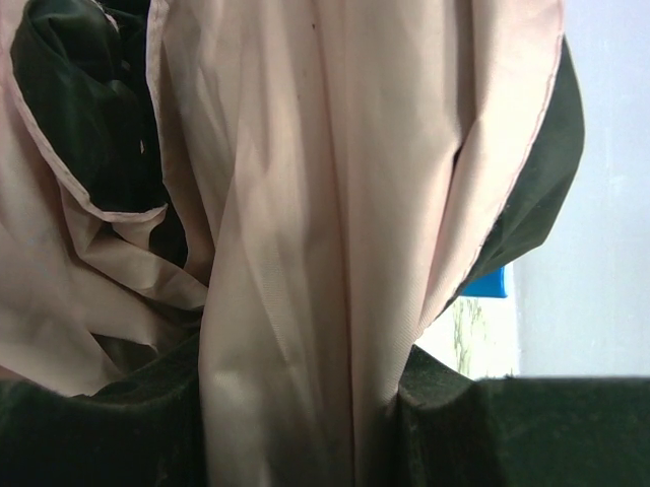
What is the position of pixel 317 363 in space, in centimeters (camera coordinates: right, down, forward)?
(-0.1, 2.0, 7.4)

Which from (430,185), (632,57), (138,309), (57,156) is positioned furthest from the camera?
(632,57)

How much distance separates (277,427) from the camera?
74 mm

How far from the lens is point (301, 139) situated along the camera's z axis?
66 mm

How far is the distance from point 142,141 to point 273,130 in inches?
2.50

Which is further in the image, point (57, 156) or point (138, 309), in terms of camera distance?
point (138, 309)

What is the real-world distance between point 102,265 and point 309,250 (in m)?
0.072

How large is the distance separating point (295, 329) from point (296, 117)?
34 millimetres

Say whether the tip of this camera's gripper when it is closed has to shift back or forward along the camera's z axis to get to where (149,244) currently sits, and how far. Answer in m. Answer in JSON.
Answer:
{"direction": "back", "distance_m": 0.026}

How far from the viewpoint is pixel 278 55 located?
0.066m

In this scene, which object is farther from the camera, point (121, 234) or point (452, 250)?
point (121, 234)

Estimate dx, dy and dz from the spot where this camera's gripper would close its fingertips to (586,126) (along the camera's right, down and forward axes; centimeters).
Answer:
(33.5, -16.8, 40.3)

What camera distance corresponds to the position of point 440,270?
6.8cm

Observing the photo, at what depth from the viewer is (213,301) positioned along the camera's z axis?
0.247ft

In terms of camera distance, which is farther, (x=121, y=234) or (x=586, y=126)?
(x=586, y=126)

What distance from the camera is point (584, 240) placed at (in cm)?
55.9

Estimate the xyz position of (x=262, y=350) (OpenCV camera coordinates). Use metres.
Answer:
(-0.010, 0.018, 0.073)

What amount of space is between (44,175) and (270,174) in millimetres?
73

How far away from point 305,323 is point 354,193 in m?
0.024

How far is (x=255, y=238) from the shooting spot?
0.071m

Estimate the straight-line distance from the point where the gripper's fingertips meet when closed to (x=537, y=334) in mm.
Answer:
543

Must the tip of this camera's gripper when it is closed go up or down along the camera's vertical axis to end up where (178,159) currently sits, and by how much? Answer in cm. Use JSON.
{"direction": "up", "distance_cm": 4.0}

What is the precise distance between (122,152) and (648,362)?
627mm

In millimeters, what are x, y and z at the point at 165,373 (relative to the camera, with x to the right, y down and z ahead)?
(-29, 24, 80)

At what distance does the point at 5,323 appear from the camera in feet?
0.325

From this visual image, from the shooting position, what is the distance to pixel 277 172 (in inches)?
2.65

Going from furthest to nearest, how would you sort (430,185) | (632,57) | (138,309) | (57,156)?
(632,57)
(138,309)
(57,156)
(430,185)
